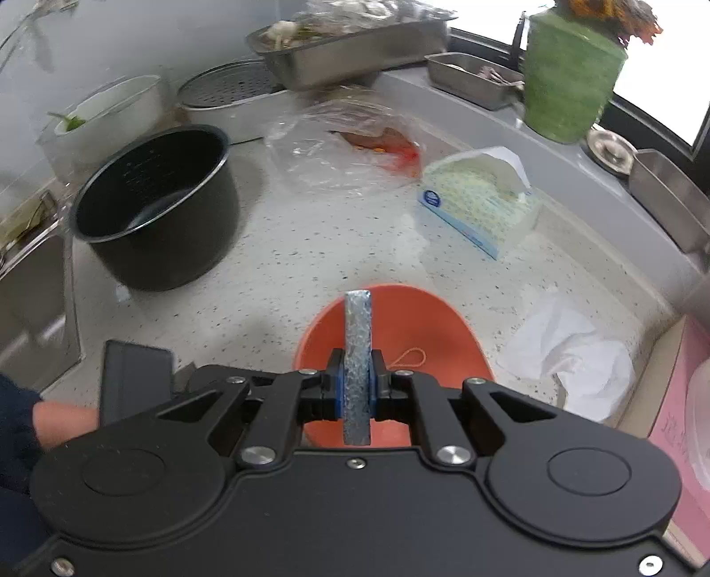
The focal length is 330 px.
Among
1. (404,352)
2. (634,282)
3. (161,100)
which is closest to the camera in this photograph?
(404,352)

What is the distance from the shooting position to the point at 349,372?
121 mm

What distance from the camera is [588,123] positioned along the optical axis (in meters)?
0.288

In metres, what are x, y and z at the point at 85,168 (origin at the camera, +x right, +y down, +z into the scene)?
(-0.430, -0.171, 0.371)

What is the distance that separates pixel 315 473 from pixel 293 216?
372 millimetres

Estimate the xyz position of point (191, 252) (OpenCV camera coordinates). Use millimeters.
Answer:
(-166, -24, 304)

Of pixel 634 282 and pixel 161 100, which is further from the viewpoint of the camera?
pixel 161 100

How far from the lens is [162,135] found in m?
0.355

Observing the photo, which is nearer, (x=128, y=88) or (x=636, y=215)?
(x=636, y=215)

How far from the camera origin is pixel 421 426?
67 mm

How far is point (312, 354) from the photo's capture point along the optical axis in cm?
20.9

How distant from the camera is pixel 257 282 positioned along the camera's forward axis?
33.8 cm

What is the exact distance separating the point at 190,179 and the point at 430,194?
325 millimetres

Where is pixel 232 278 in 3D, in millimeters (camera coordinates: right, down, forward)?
(-134, 3, 342)

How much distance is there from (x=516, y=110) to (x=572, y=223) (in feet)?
0.573

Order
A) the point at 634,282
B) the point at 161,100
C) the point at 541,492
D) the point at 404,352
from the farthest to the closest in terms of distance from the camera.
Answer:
the point at 161,100
the point at 634,282
the point at 404,352
the point at 541,492

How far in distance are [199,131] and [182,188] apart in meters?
0.101

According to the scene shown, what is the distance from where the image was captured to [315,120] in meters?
0.404

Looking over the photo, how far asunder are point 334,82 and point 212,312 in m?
0.381

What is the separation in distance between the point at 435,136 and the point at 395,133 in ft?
0.197

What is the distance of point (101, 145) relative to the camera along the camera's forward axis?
14.26 inches

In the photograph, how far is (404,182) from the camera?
0.434 meters

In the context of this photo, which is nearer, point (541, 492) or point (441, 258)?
point (541, 492)
